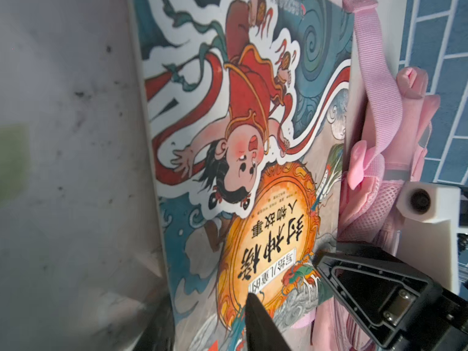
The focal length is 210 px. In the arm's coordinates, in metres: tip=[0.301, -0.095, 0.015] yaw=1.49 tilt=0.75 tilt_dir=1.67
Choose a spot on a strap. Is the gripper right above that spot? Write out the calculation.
Strap: at (359, 3)
Spot straight below the gripper: (201, 298)
Gap right in the image ~ 0.161 m
Gap up in the image ~ 0.145 m
Image right, in the arm's axes = (cos(yaw), sin(yaw)) = (cos(1.49), sin(1.49)) = (0.081, 0.997)
Image up, in the arm's axes = (-sin(yaw), cos(yaw)) = (-0.997, 0.081)
Move = gap right * image right + gap up * image up = 0.161 * (0.081, 0.997) + 0.145 * (-0.997, 0.081) = (-0.132, 0.172) m
New position = tip + move = (0.301, -0.095) + (-0.132, 0.172) = (0.169, 0.077) m
Length of the move = sqrt((-0.132)**2 + 0.172**2) = 0.217 m
Lined up (within 0.02 m)? 0.217 >= 0.02, so no
